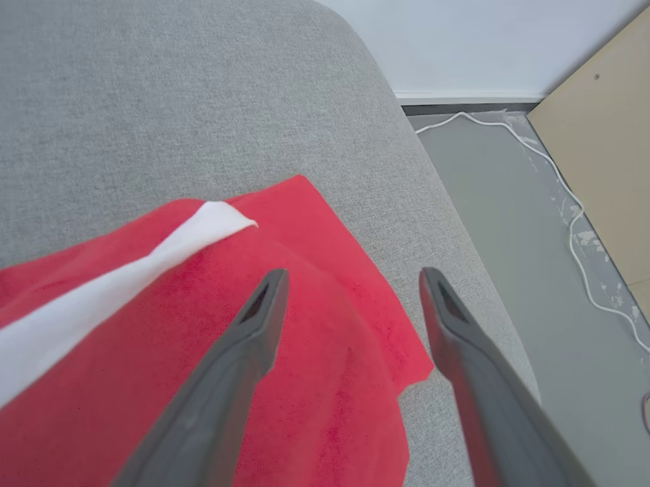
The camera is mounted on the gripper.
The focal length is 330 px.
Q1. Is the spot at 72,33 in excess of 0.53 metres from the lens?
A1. no

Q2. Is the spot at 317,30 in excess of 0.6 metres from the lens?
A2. no

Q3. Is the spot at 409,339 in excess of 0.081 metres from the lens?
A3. yes

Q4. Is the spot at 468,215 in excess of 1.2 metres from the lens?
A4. no

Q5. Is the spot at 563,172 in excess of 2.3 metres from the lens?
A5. no

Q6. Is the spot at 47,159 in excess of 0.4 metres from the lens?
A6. no

